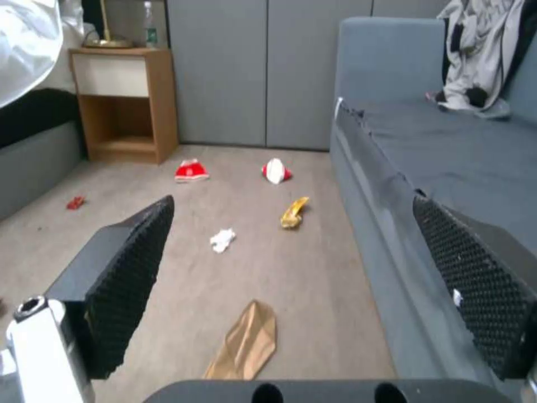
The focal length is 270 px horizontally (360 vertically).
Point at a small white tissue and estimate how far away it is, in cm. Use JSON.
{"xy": [221, 241], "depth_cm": 93.2}
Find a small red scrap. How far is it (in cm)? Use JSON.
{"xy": [77, 202], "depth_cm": 110.9}
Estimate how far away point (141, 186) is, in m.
1.26
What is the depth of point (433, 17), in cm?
139.2
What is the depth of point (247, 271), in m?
0.82
